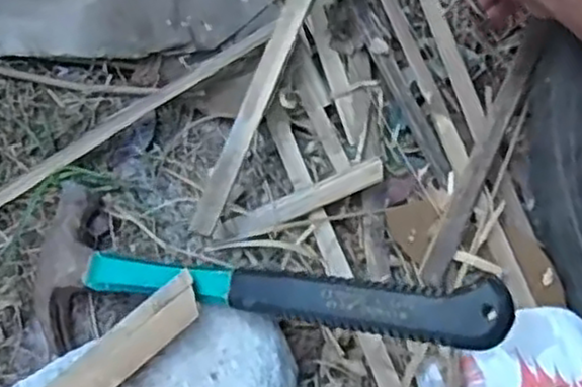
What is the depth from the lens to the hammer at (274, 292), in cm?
46.5
